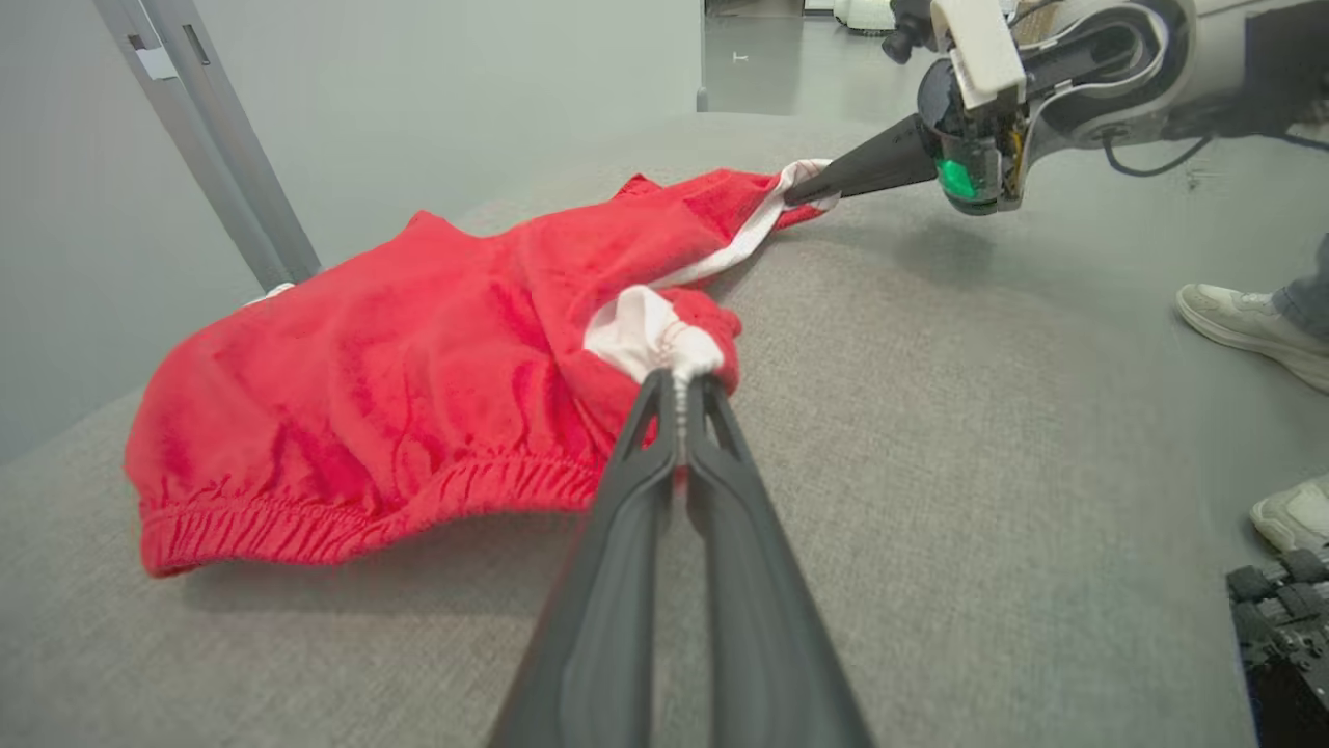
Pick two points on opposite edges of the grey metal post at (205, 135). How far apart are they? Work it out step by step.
Physical span ~ 6.9 cm
Endpoints: (179, 151), (245, 114)
Span in the image = sqrt((245 - 179)**2 + (151 - 114)**2) = 76 px
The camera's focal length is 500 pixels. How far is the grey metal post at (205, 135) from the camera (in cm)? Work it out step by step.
Distance = focal length * physical span / span in the image = 500 * 6.9 / 76 = 45.4 cm
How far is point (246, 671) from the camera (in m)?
0.135
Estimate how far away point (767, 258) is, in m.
0.305
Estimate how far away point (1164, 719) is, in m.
0.131
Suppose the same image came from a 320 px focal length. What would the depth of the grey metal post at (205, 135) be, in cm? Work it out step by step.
Distance = focal length * physical span / span in the image = 320 * 6.9 / 76 = 29.1 cm
